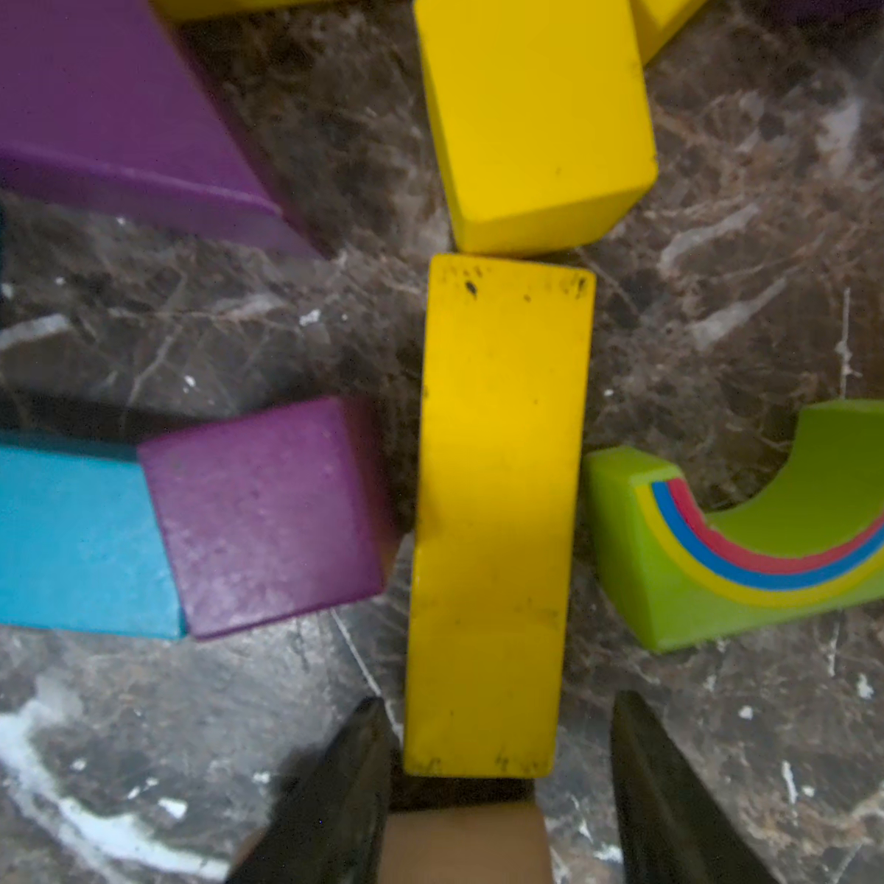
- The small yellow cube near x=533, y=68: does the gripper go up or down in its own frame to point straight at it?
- Move the gripper up.
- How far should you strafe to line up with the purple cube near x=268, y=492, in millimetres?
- Estimate: 34mm to the left.
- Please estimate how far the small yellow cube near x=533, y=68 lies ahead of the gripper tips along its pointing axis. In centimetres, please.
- Roughly 2.1cm ahead of the tips.
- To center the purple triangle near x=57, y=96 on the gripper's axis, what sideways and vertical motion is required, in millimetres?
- Go 58mm to the left and 96mm up.
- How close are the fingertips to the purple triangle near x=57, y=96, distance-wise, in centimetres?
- Around 11.3cm, I'd say.
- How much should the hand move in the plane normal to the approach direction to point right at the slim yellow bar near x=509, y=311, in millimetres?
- The gripper should go 1mm to the right and 68mm up.
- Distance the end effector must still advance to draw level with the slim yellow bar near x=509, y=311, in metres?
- Close to 0.024m.
